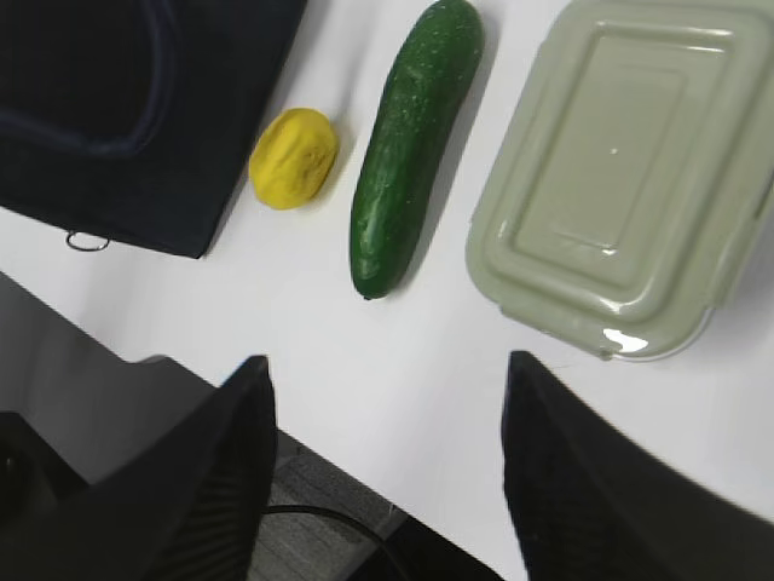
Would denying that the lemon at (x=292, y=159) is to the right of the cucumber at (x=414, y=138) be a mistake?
no
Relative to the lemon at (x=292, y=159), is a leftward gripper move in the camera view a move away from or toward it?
toward
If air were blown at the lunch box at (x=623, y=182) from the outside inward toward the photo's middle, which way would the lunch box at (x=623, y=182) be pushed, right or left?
left
